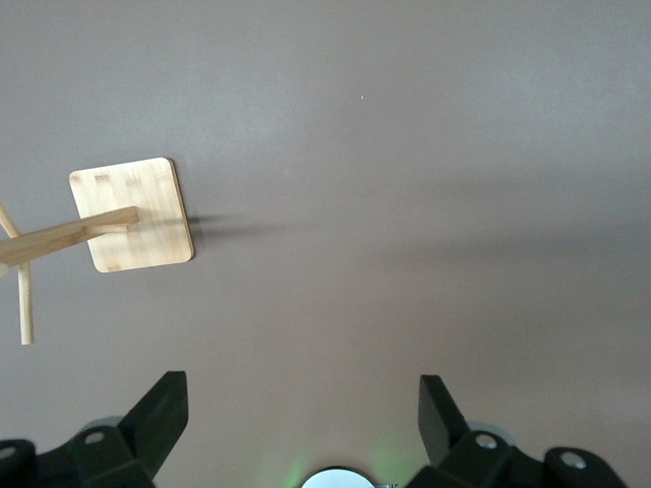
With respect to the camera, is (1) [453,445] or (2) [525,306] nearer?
(1) [453,445]

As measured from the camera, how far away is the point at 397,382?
25.73 inches

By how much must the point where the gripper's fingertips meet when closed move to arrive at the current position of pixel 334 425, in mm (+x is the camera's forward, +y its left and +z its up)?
(516, -20, -245)

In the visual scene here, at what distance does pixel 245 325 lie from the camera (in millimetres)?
642

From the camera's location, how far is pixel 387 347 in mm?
639

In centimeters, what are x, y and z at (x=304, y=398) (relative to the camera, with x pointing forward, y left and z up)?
(66.9, 4.1, -25.5)

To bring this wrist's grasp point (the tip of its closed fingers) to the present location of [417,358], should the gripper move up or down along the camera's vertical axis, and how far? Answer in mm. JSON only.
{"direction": "down", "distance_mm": 117}

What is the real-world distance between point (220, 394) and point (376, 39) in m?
0.61

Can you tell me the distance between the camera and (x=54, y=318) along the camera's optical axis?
656 millimetres

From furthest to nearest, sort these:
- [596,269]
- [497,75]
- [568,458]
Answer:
1. [596,269]
2. [497,75]
3. [568,458]

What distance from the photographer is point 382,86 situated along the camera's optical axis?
0.54 meters

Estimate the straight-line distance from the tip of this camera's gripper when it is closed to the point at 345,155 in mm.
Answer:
451

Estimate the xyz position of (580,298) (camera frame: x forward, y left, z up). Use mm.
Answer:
(604, -388, -77)

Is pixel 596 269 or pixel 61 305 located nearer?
pixel 596 269

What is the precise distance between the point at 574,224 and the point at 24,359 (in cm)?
92.3

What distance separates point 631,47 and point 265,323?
646 millimetres

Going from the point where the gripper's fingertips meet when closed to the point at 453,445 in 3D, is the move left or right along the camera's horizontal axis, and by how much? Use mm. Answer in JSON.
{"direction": "right", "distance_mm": 47}

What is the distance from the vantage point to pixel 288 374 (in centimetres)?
66.0

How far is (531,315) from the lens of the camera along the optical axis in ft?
2.02

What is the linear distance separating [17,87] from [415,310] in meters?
0.68

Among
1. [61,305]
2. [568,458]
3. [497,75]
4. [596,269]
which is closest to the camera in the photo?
[568,458]

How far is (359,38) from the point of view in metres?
0.53

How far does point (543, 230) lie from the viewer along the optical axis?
0.58 meters

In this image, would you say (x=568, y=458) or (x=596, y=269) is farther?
(x=596, y=269)

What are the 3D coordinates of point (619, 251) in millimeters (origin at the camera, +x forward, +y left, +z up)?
(583, -435, -5)

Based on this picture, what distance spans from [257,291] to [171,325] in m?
0.16

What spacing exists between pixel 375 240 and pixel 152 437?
496 mm
